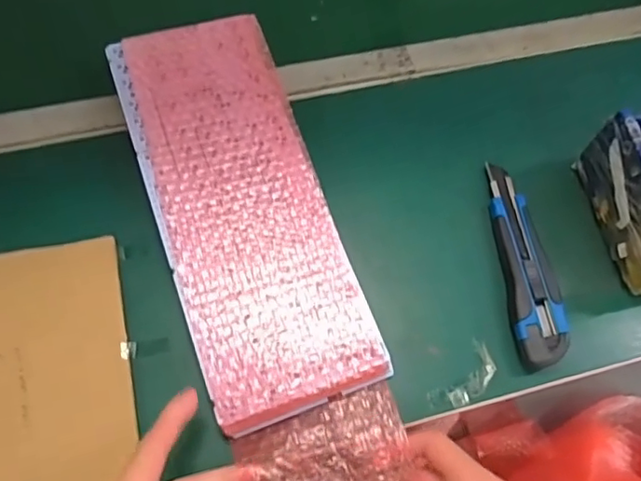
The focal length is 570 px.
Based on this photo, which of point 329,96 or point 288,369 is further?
point 329,96

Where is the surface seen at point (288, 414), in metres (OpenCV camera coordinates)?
(-0.023, 0.124, 0.408)

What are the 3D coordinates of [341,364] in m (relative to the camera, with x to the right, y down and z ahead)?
(0.015, 0.087, 0.401)

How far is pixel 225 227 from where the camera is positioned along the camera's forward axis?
437mm

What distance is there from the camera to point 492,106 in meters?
0.548

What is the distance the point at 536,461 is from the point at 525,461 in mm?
18

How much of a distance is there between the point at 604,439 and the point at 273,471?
0.916 meters

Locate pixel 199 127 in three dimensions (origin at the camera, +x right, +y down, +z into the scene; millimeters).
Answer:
(-101, -95, 484)

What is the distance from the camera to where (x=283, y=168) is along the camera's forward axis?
1.524 feet

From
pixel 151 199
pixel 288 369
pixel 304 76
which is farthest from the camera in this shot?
pixel 304 76

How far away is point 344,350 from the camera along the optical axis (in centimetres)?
40.5

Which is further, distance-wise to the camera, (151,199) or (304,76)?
(304,76)

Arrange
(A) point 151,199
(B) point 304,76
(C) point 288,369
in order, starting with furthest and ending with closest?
(B) point 304,76 → (A) point 151,199 → (C) point 288,369

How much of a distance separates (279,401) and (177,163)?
8.10 inches

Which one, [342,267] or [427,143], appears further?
[427,143]

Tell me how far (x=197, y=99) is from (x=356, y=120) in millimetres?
156

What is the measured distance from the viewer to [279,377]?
1.304ft

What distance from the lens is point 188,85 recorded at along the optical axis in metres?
0.499

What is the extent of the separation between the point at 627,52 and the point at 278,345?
45.4 centimetres

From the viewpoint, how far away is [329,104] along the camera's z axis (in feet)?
1.807

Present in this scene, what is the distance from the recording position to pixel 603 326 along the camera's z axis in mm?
471

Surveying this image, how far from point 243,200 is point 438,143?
0.224 m

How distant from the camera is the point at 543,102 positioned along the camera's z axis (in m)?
0.550
